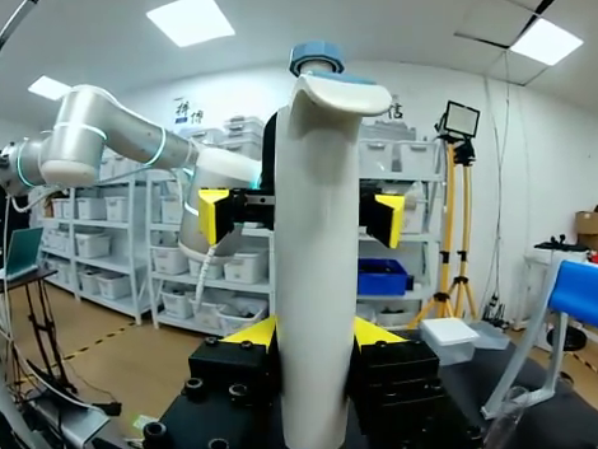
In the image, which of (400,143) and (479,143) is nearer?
(400,143)

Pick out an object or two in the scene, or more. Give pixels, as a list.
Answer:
- pipette (317, 281)

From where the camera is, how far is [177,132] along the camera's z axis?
2.578 meters

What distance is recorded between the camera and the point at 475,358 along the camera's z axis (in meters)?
0.460

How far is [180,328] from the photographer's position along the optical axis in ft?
7.129

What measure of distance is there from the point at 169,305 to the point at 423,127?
2.827m

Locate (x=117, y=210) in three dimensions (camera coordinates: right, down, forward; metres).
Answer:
(-1.718, -0.124, 2.119)

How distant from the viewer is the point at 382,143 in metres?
1.757

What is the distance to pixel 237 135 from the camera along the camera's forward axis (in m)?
1.922

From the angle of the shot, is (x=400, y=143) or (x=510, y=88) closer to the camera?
(x=400, y=143)

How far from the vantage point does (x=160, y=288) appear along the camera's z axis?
228.1 cm

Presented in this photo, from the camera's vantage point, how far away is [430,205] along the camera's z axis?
2009mm

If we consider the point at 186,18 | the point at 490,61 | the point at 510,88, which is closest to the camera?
the point at 186,18

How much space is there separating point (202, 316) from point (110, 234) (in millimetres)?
1829

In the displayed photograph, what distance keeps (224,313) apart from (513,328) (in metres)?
2.728

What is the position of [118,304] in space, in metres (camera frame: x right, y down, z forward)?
(-1.859, 0.820, 2.218)

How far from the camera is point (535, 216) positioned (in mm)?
2011

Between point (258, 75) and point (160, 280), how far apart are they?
224.6 cm
